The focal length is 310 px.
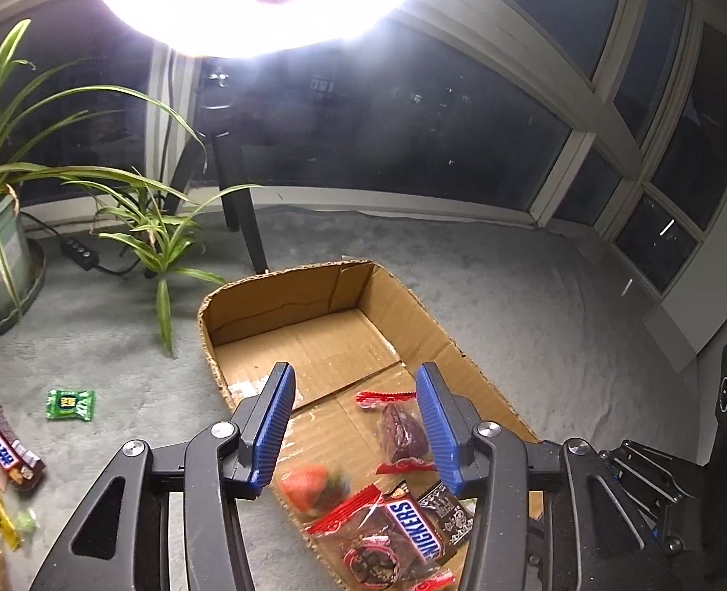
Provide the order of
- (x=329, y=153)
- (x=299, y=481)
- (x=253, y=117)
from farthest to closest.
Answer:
(x=329, y=153)
(x=253, y=117)
(x=299, y=481)

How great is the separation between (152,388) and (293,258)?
0.220m

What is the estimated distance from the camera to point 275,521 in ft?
0.533

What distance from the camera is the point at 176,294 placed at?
0.268 meters

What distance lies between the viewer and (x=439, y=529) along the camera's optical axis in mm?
176

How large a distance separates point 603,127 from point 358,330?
862 mm

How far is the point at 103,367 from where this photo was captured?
0.188 m

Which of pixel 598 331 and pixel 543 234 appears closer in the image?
pixel 598 331

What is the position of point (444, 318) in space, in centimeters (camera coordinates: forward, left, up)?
(36.9, -9.8, -2.7)

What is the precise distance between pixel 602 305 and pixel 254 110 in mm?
793

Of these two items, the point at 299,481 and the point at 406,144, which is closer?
the point at 299,481

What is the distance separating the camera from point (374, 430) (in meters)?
0.235

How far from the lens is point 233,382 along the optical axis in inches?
8.73

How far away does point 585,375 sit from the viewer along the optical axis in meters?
0.375

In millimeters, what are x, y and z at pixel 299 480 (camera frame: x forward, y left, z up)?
(170, 39, -117)

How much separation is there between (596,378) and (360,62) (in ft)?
1.910

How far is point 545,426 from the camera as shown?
287 mm

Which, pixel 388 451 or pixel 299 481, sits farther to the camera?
pixel 388 451

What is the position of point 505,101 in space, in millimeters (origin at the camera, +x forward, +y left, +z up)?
(481, -281, 377)

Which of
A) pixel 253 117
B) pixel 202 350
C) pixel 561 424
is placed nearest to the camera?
pixel 202 350

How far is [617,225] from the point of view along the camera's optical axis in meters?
1.087

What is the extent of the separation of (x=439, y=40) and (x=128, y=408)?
579mm

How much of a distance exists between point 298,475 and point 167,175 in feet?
1.125
